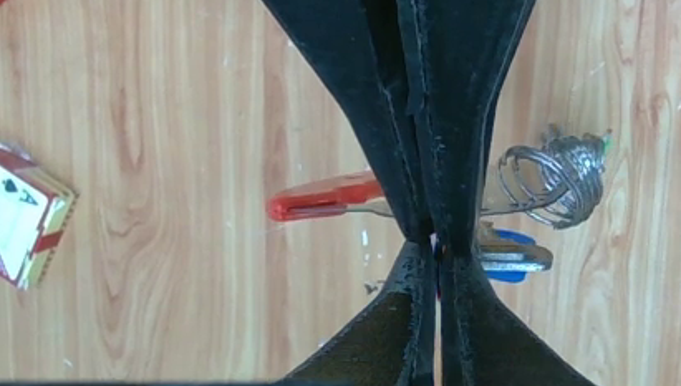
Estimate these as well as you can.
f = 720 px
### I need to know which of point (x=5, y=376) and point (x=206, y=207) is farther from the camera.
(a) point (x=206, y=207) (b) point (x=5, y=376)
b

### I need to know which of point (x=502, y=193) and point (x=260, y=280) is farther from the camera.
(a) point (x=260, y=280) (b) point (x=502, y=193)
a

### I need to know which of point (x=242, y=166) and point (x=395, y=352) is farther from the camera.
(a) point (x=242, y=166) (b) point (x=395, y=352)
a

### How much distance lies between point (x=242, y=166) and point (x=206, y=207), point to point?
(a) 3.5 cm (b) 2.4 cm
a

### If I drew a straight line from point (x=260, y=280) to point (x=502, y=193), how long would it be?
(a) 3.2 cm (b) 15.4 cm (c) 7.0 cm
b

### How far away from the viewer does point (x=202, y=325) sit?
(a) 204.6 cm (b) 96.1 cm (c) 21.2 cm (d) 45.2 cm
d

